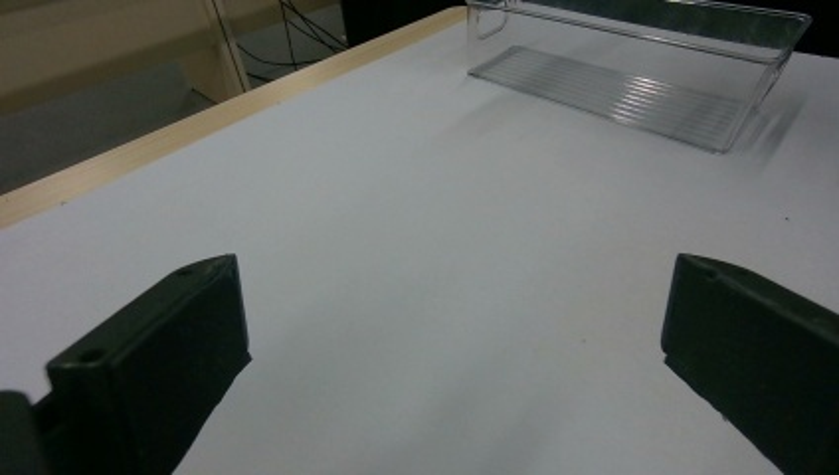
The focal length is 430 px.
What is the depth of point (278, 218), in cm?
30.5
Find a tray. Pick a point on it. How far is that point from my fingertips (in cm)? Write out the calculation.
Where the fingertips would meet: at (456, 266), depth ≈ 11.4 cm
Tray: at (661, 64), depth ≈ 34.4 cm
Forward = object depth − fingertip depth = 34.4 − 11.4 = 23.0 cm
Right of the fingertips ≈ 18.6 cm
Down from the fingertips ≈ -14.8 cm
Distance = √(forward² + right² + down²) = √(23.0² + 18.6² + (-14.8)²) = 33.1 cm
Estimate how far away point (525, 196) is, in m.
0.311
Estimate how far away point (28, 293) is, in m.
0.264
